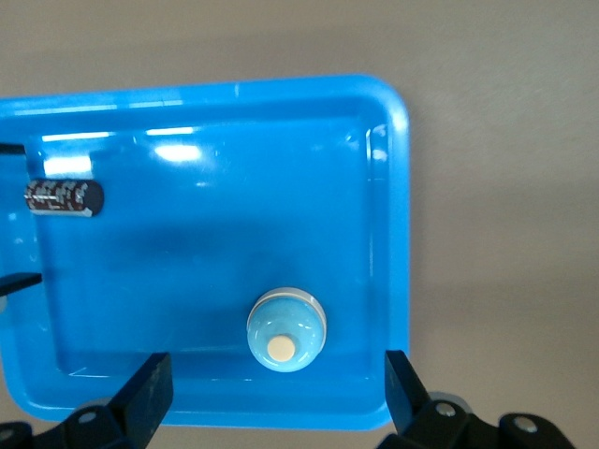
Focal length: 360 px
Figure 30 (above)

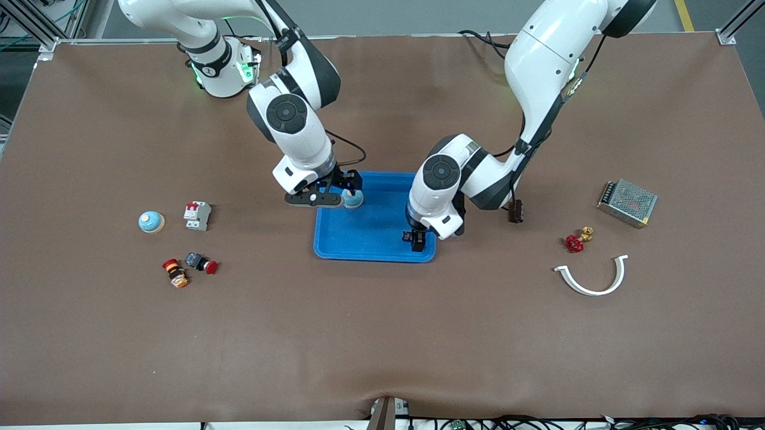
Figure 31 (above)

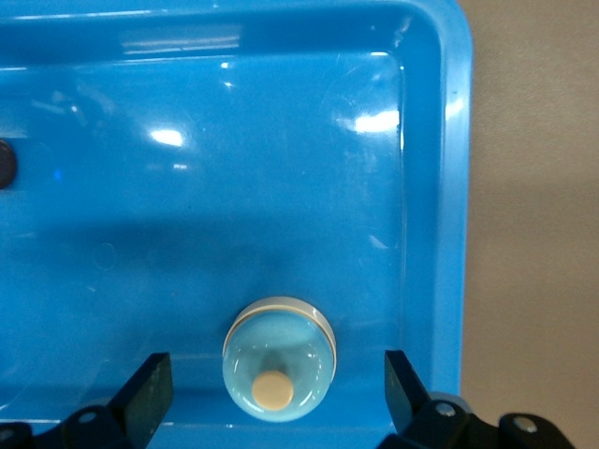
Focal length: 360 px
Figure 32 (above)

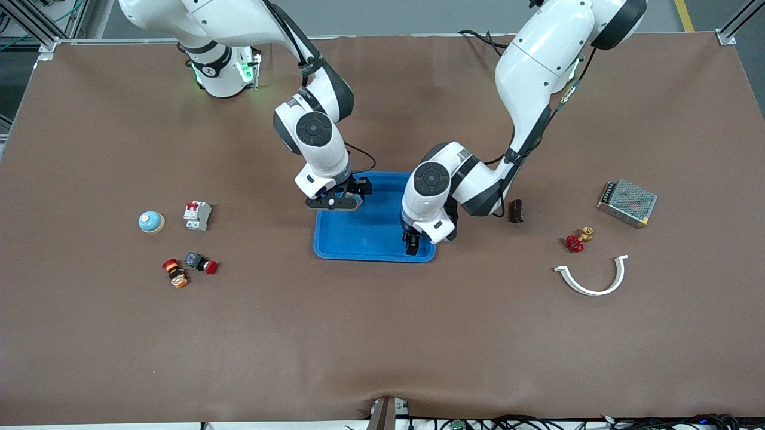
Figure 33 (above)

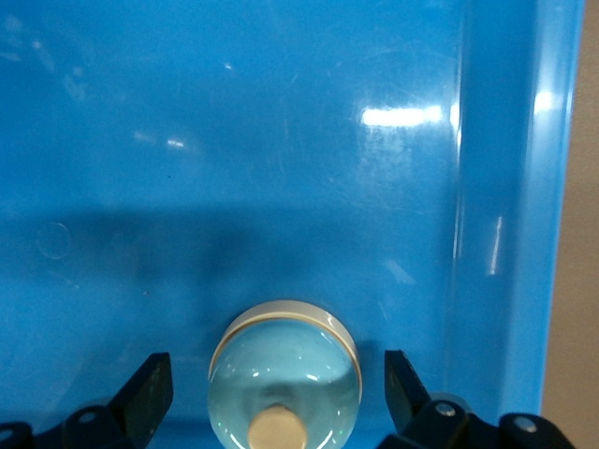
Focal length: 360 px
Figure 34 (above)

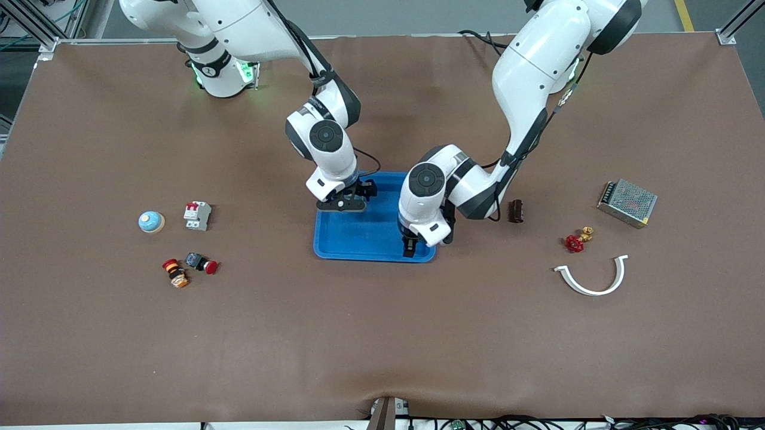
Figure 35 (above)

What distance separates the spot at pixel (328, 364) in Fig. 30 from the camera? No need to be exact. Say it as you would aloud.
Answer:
thirty-one centimetres
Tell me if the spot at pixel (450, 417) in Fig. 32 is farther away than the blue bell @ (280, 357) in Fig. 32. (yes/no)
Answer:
no
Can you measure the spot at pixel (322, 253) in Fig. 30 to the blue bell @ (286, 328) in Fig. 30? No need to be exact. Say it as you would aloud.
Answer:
six centimetres
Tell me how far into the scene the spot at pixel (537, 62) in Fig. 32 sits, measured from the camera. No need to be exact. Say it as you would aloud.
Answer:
nineteen centimetres
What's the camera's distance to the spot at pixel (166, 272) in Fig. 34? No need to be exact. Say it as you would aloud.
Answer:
sixteen centimetres
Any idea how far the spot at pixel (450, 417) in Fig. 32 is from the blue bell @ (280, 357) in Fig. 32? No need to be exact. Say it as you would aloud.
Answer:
nine centimetres
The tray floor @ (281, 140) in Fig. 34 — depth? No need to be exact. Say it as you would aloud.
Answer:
fifteen centimetres
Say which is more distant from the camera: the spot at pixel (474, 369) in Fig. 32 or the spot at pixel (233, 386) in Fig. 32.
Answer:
the spot at pixel (474, 369) in Fig. 32
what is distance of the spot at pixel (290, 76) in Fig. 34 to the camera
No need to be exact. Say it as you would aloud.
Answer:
fourteen centimetres
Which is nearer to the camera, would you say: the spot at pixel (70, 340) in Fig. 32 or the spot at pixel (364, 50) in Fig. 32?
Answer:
the spot at pixel (364, 50) in Fig. 32
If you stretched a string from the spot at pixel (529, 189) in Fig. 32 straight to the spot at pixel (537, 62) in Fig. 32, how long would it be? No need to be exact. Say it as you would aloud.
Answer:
seven centimetres
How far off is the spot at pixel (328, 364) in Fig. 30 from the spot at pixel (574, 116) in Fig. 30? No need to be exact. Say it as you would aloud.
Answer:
twenty-seven centimetres
